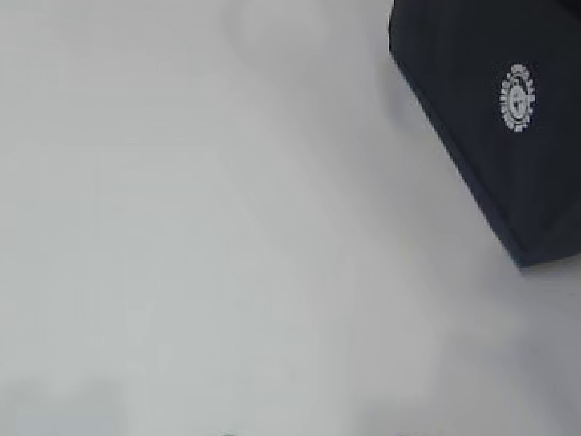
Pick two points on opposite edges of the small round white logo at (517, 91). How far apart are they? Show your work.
Actual size ~ 3.2 cm
Edge pixels: (517, 64), (517, 133)
Apparent size = 133 - 64 = 69 px
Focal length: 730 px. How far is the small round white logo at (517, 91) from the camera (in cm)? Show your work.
Depth = focal length * actual size / apparent size = 730 * 3.2 / 69 = 33.9 cm
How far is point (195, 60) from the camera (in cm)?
49.6
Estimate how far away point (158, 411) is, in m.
0.34
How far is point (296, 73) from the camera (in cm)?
49.0
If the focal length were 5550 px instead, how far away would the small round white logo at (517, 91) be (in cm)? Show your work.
Depth = focal length * actual size / apparent size = 5550 * 3.2 / 69 = 257.4 cm
